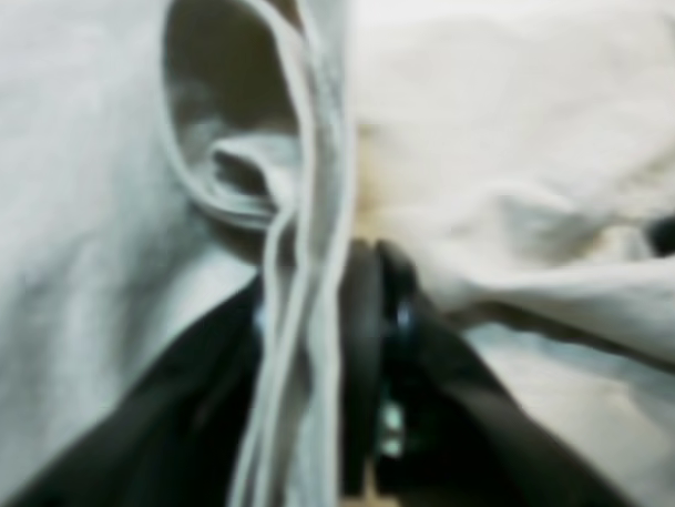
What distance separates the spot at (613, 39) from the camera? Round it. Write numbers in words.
Ten inches
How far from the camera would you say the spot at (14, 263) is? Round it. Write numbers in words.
Five inches
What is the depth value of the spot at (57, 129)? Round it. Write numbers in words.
Six inches
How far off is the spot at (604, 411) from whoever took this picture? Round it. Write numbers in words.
Eight inches
